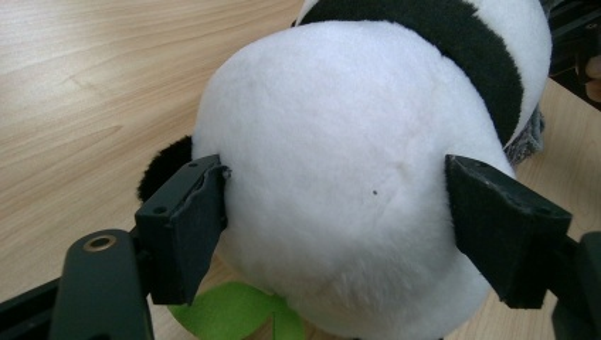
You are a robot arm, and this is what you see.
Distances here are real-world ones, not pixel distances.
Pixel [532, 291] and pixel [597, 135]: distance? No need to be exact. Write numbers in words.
seventeen inches
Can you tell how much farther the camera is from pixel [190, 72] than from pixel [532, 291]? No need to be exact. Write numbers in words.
six inches
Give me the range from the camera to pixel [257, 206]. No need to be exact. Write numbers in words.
four inches
